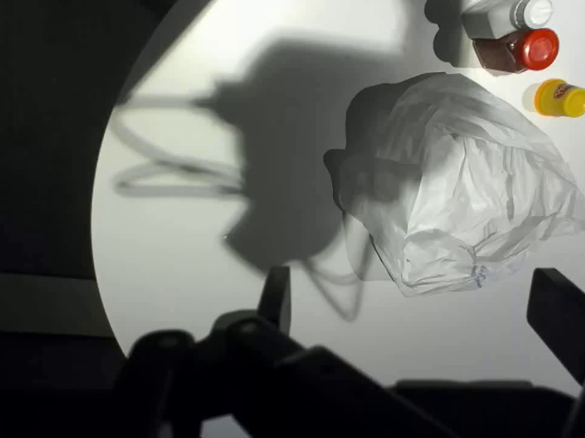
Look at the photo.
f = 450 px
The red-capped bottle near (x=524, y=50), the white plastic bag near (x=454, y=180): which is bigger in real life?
the white plastic bag
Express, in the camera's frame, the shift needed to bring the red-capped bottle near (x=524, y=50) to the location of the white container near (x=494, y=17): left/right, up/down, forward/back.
left: 0.02 m, up: 0.05 m and forward: 0.02 m
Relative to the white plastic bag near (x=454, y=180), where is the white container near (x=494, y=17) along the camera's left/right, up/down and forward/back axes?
right: 0.02 m, up: 0.18 m and back: 0.09 m
